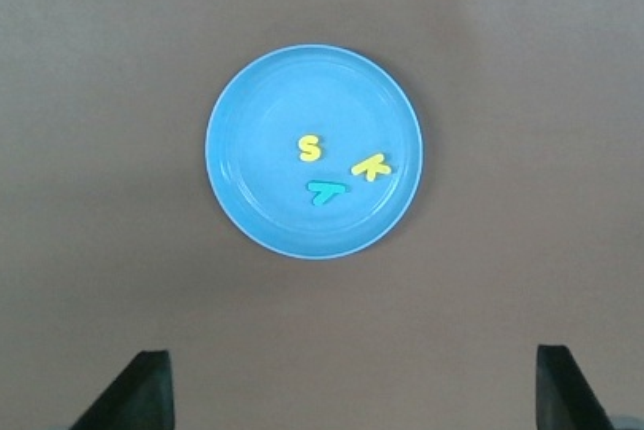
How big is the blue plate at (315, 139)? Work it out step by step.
Real size: about 19.7 cm
Edges: (205, 152), (422, 152)
Apparent size = 422 - 205 = 217 px
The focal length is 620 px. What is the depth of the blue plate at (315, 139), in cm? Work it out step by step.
Distance from the camera = focal length * real size / apparent size = 620 * 19.7 / 217 = 56.3 cm
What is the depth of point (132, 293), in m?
0.603
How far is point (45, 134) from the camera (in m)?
0.584
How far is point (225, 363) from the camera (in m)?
0.611
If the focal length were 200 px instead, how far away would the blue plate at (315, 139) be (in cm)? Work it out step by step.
Distance from the camera = focal length * real size / apparent size = 200 * 19.7 / 217 = 18.2 cm
